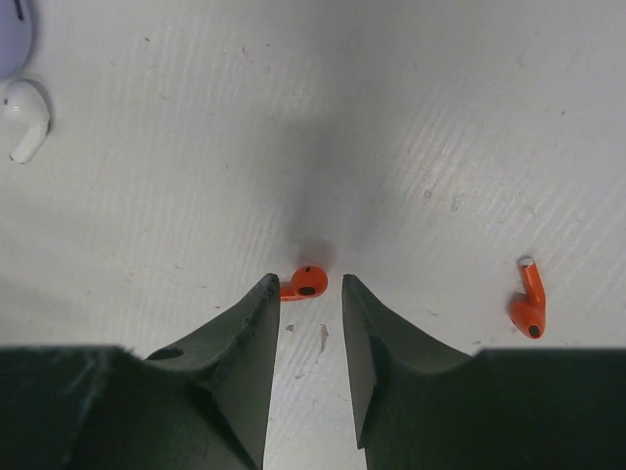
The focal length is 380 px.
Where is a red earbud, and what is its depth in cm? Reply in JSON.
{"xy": [309, 281], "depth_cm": 16.3}
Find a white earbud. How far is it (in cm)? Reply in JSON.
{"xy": [24, 105], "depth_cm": 14.0}
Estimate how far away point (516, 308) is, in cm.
15.9
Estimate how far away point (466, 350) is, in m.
0.176
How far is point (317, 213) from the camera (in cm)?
15.6
